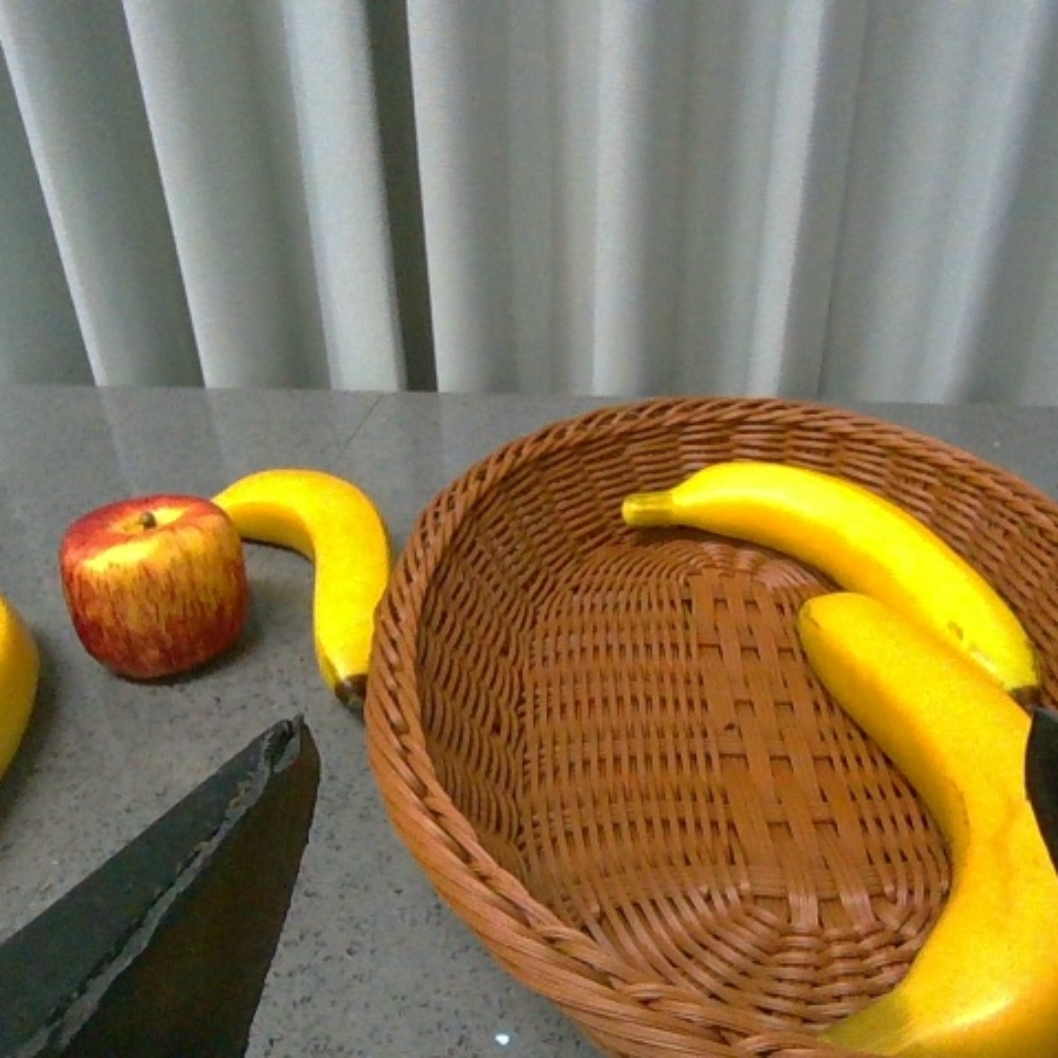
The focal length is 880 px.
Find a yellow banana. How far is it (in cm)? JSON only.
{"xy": [829, 523], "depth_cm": 38.2}
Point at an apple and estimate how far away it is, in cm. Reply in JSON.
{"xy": [148, 563], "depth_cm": 33.1}
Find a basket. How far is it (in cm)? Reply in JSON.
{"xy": [620, 770], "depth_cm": 29.7}
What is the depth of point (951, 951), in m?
0.198
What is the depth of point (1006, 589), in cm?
34.7
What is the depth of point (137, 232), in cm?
61.9
